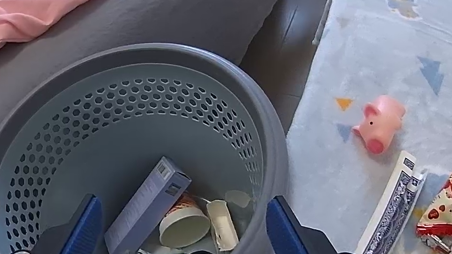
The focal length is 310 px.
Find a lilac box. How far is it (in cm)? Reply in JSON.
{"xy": [147, 210], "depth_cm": 37.3}
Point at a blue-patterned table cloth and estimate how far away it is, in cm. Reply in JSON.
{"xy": [432, 39], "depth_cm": 25.8}
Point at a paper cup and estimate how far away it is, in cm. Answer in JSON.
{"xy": [185, 225], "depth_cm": 38.1}
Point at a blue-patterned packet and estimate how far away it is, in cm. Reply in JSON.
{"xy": [390, 210], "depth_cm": 15.2}
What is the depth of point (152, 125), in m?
0.362
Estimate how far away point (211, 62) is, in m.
0.258
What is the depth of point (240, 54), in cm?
63.5
